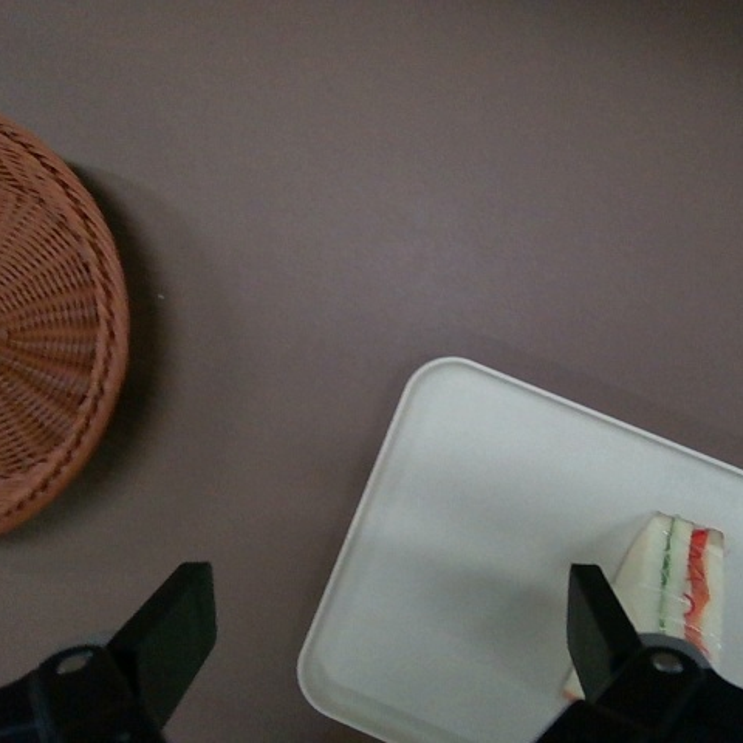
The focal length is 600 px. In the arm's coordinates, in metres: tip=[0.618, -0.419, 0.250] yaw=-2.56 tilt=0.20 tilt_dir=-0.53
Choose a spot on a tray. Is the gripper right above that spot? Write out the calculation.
Tray: at (503, 483)
Going straight down, the gripper lands at: (453, 459)
Gap right in the image ~ 0.034 m
Gap up in the image ~ -0.017 m
Image right, in the arm's axes = (cos(yaw), sin(yaw)) = (cos(-2.56), sin(-2.56)) = (-0.836, -0.549)
Image up, in the arm's axes = (-sin(yaw), cos(yaw)) = (0.549, -0.836)
Move = gap right * image right + gap up * image up = 0.034 * (-0.836, -0.549) + (-0.017) * (0.549, -0.836) = (-0.038, -0.004) m
Target = tip + move = (0.618, -0.419) + (-0.038, -0.004) = (0.580, -0.423) m
Length of the move = sqrt((-0.038)**2 + (-0.004)**2) = 0.038 m
Lined up (within 0.02 m)? 0.038 >= 0.02, so no
